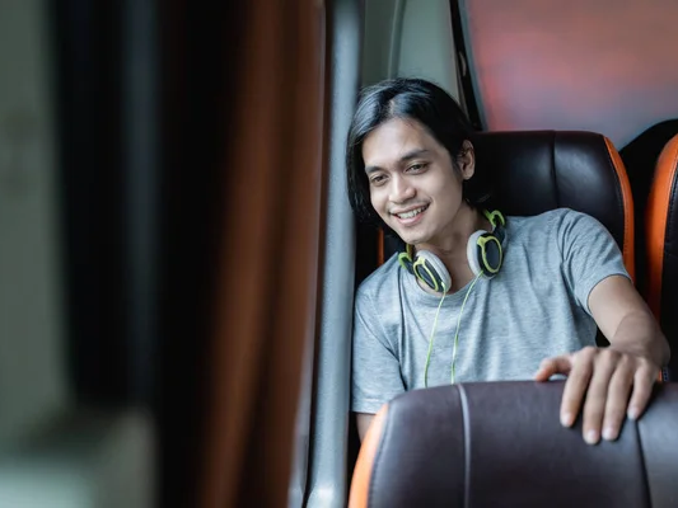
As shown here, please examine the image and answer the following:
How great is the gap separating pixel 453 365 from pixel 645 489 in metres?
0.62

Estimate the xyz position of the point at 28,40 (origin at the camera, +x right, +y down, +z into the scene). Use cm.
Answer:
(-24, -17, 52)

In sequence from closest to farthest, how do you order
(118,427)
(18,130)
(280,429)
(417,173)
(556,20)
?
(18,130) → (118,427) → (280,429) → (417,173) → (556,20)

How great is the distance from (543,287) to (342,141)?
521 mm

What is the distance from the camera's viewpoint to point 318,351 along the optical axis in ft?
4.43

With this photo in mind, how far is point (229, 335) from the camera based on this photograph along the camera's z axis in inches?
33.4

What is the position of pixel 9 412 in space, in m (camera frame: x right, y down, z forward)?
(-0.26, 0.13, 0.53)

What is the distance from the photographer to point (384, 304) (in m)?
1.43

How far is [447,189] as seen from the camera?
1.36 metres

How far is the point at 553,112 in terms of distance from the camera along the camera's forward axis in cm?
198

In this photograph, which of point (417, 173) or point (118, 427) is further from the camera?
point (417, 173)

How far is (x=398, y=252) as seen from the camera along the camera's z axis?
1520mm

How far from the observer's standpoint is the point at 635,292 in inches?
47.7

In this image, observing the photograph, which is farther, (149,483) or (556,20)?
(556,20)

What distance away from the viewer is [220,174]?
83cm

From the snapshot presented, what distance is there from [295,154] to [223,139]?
0.30 meters

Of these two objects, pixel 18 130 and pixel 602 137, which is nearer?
pixel 18 130

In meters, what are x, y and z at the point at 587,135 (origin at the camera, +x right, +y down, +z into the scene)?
(0.58, -0.28, 1.55)

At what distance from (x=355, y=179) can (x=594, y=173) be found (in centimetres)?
56

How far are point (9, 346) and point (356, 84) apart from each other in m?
1.02

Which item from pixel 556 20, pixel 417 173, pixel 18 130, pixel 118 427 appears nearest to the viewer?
pixel 18 130

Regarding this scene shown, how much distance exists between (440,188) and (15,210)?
0.96 m

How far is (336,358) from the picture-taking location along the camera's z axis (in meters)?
1.34
